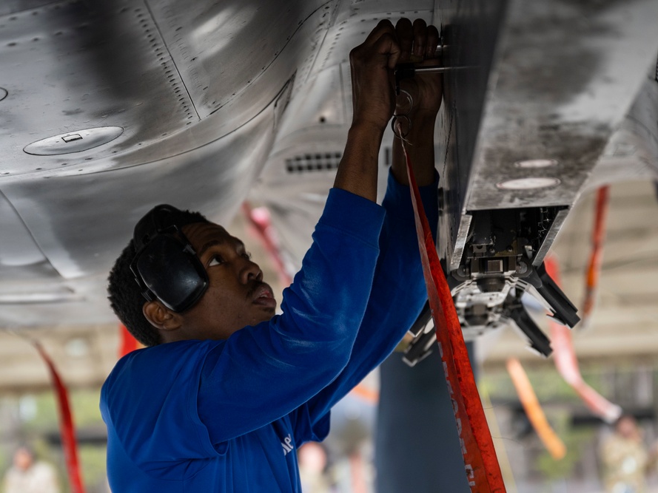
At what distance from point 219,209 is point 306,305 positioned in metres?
1.21

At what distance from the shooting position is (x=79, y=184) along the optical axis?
6.50 ft

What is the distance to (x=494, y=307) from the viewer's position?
182cm

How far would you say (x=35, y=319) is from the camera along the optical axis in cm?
338

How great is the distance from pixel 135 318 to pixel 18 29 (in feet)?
2.53

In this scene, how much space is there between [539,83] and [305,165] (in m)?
1.88

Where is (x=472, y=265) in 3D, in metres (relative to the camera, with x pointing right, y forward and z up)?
(0.28, 1.50, -0.04)

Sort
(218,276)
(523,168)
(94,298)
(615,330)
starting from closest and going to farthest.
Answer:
(523,168)
(218,276)
(94,298)
(615,330)

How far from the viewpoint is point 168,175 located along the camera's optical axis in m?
2.05

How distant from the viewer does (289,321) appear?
1340mm

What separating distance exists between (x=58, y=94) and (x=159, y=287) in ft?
1.43

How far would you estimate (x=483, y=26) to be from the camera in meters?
1.00

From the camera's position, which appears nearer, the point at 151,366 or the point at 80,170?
the point at 151,366

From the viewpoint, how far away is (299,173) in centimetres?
282

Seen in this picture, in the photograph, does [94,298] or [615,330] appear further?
[615,330]

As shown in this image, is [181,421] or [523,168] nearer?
[523,168]

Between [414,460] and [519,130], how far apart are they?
234 cm

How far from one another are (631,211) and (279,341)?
7510mm

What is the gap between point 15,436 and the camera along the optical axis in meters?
16.4

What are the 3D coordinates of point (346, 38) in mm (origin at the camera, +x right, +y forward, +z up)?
(42, 1904, 512)

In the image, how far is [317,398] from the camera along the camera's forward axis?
179 cm

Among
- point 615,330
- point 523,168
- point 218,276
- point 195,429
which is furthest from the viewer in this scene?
point 615,330

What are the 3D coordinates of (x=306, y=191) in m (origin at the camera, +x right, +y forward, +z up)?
(-0.09, 3.01, 0.22)
